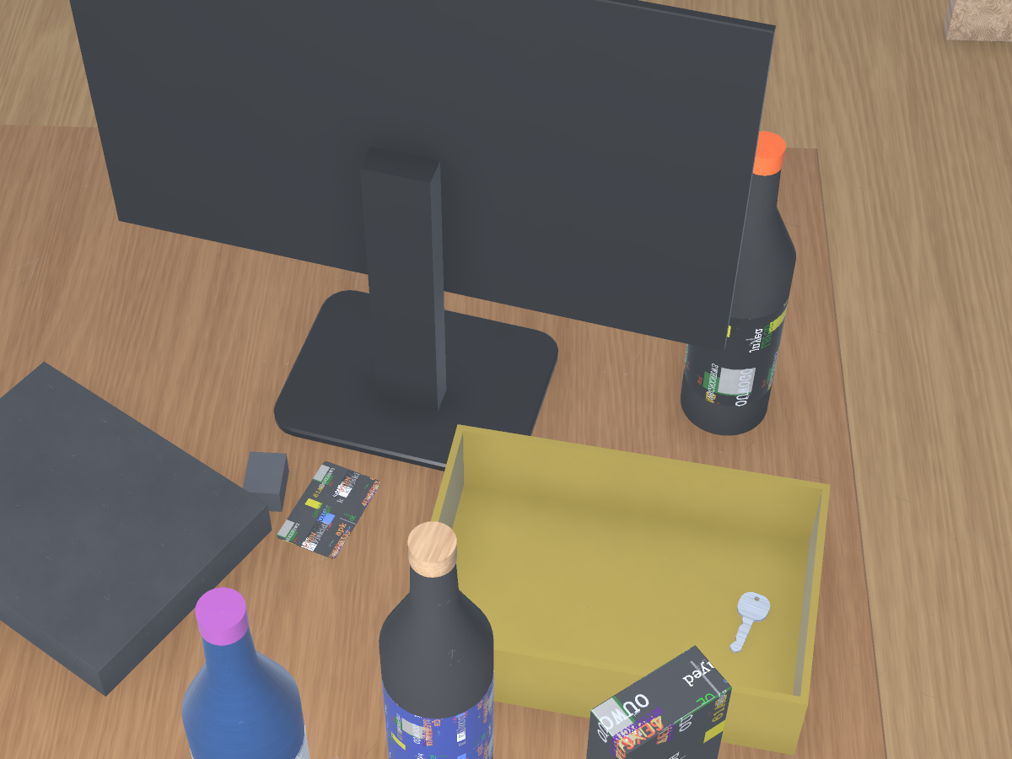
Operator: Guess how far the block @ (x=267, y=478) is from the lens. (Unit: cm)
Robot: 146 cm.
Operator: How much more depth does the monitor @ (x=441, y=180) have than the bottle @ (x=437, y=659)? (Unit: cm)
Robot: 21 cm.
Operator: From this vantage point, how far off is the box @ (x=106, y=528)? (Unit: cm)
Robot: 141 cm.
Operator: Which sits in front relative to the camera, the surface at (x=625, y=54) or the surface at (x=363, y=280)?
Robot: The surface at (x=625, y=54).
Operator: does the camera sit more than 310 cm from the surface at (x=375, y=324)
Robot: No.
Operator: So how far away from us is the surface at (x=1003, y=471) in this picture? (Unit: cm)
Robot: 250 cm.
